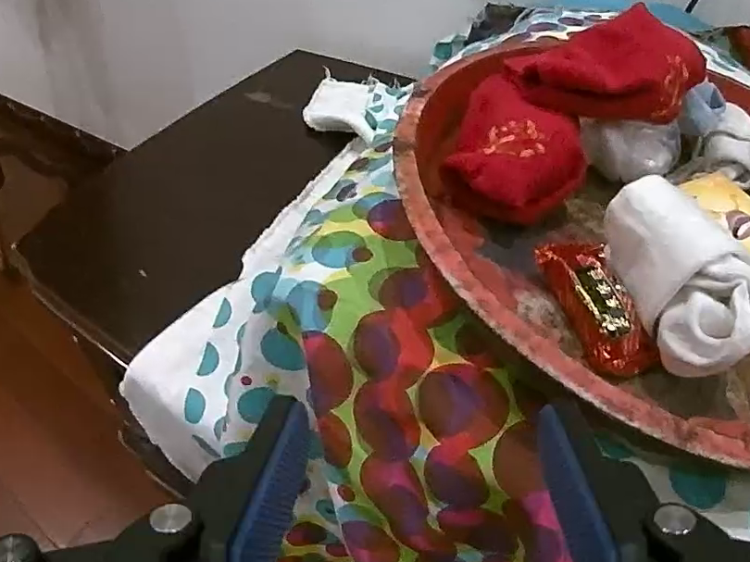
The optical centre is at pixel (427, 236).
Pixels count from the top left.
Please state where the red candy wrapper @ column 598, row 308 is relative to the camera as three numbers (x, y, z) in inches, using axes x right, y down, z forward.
[2.6, 0.8, 8.2]
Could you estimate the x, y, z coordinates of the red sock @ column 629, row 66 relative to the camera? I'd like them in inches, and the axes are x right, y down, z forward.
[3.9, -3.6, 9.7]
